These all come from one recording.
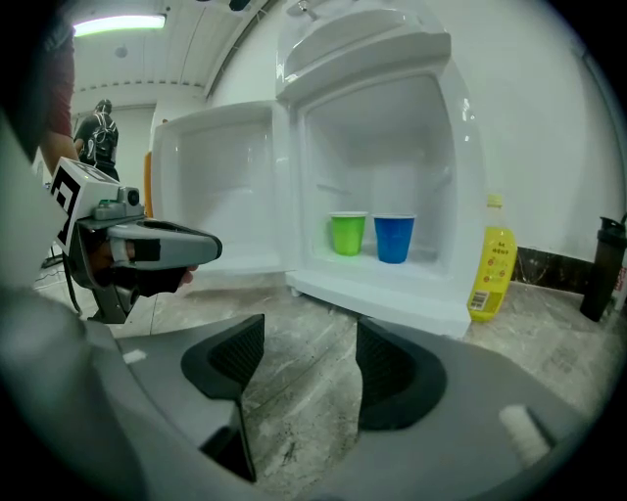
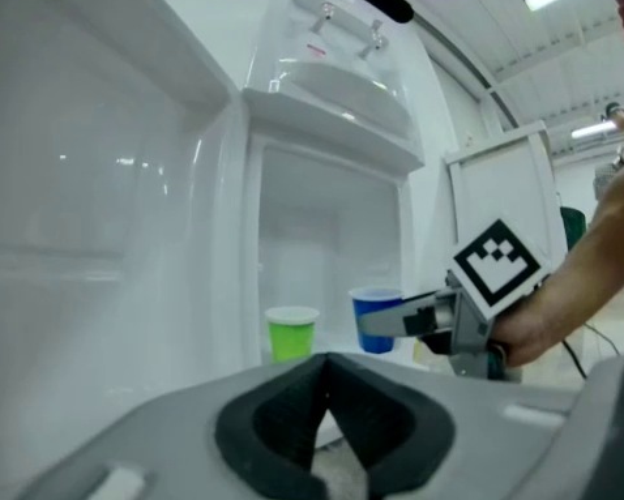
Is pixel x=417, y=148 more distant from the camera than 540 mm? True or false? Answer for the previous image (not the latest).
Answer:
false
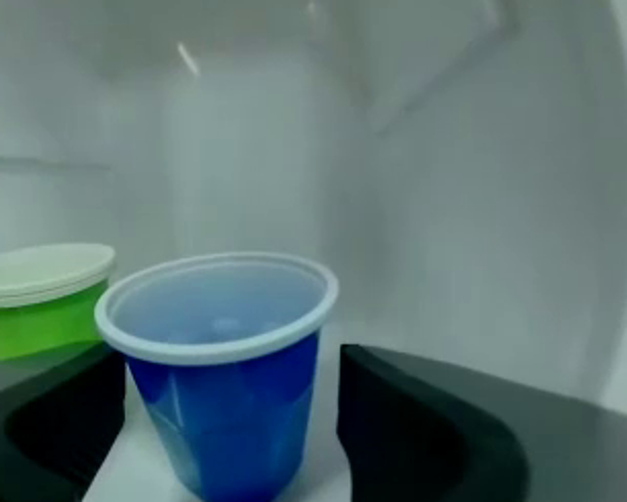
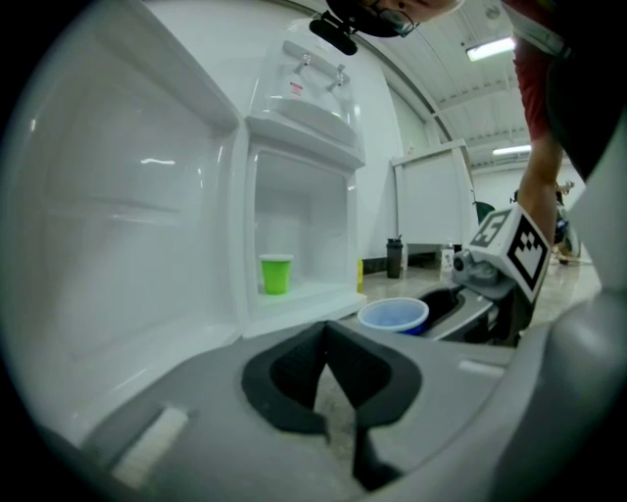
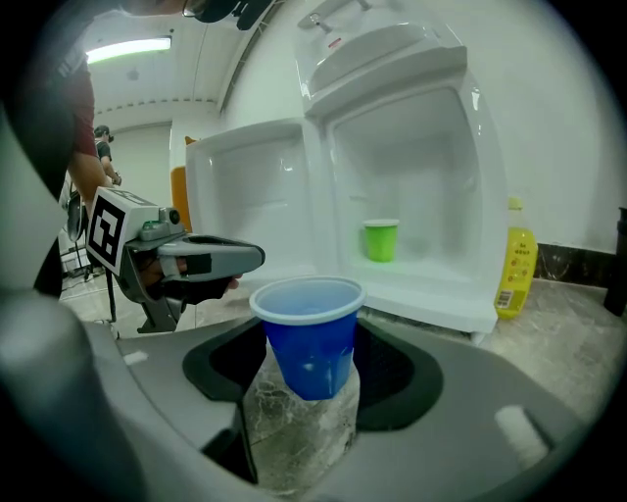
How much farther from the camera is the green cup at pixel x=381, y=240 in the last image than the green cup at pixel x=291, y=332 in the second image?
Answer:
37 mm
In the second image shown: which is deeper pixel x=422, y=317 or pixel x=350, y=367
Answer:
pixel x=422, y=317
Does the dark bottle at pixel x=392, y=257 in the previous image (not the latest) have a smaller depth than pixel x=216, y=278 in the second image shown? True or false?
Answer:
false
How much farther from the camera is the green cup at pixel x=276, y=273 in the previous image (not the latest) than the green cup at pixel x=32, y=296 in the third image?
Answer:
212 mm
